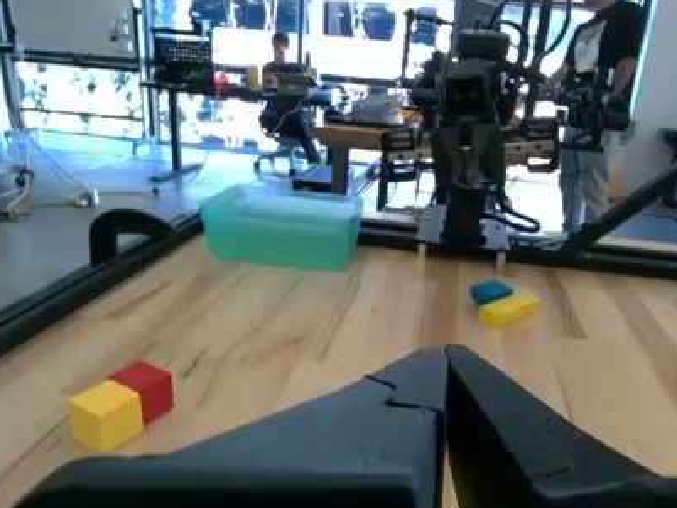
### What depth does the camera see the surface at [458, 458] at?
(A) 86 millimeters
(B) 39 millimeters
(A) 86 millimeters

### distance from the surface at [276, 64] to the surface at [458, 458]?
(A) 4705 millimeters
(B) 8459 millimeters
(A) 4705 millimeters

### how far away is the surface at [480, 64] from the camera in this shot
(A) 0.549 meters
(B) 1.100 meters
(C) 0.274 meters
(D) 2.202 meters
(A) 0.549 meters

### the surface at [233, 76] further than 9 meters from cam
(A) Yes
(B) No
(B) No

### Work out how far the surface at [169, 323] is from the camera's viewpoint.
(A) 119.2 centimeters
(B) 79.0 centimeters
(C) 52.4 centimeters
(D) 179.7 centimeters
(C) 52.4 centimeters

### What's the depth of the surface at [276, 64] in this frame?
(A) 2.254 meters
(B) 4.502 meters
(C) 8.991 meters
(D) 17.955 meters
(B) 4.502 meters

